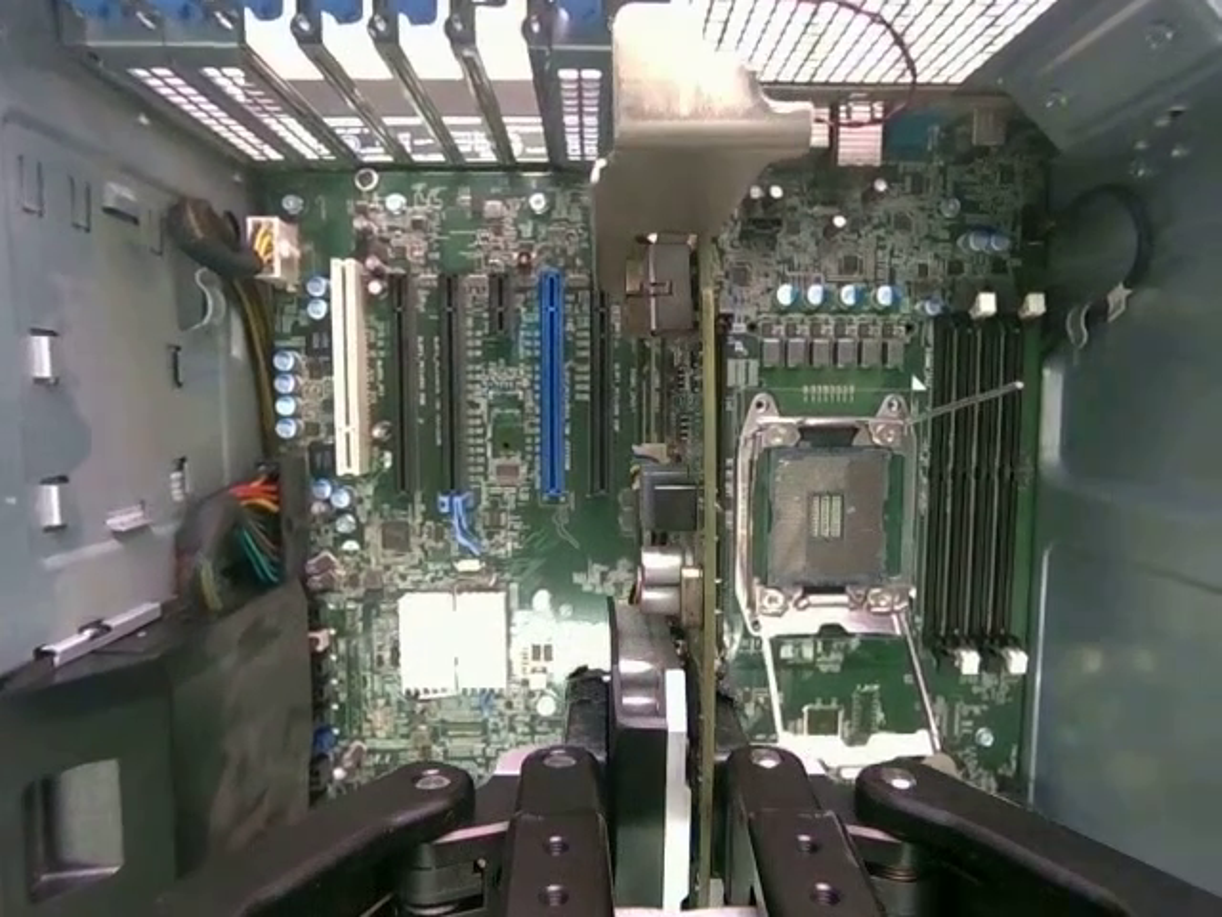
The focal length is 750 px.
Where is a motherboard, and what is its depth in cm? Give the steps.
Location: (478, 405)
Edge pixels: (306, 451), (1033, 451)
Apparent size = 1033 - 306 = 727 px
Actual size ≈ 30.6 cm
Depth = focal length · actual size / apparent size = 750 · 30.6 / 727 = 31.6 cm
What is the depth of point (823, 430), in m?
0.314
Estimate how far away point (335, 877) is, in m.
0.082
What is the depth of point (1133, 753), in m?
0.262
